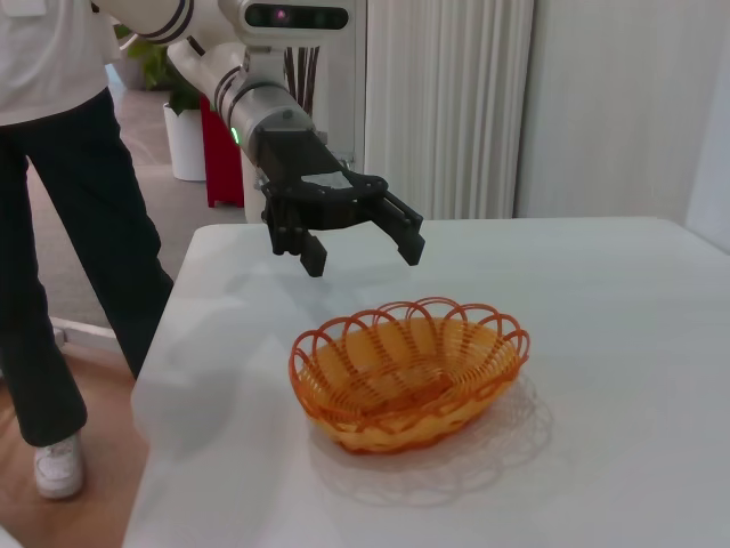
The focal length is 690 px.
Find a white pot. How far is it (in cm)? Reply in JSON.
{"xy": [186, 126], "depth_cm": 352.7}
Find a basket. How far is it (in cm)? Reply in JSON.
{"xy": [394, 377], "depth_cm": 49.2}
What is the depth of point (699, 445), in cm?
43.5
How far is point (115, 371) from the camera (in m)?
1.914
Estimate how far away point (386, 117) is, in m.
2.000
